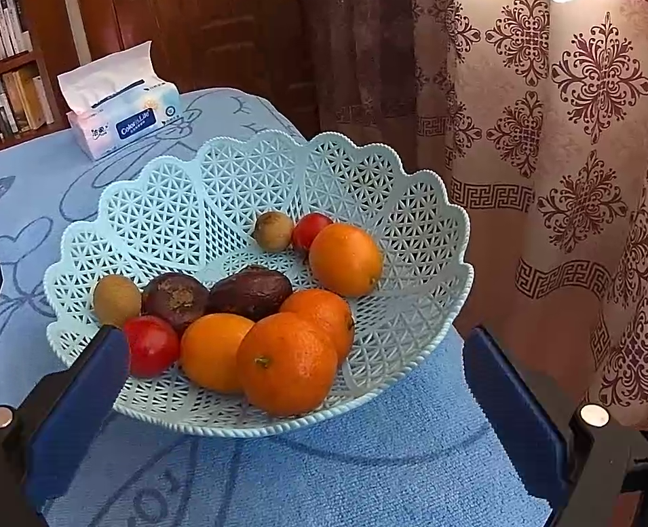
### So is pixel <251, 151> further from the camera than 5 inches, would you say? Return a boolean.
true

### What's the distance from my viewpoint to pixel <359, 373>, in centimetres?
18.2 centimetres

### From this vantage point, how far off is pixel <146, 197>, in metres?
0.255 metres

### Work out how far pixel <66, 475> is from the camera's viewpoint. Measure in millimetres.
68 millimetres

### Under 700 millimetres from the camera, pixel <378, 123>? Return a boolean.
false

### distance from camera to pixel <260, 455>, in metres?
0.166 metres

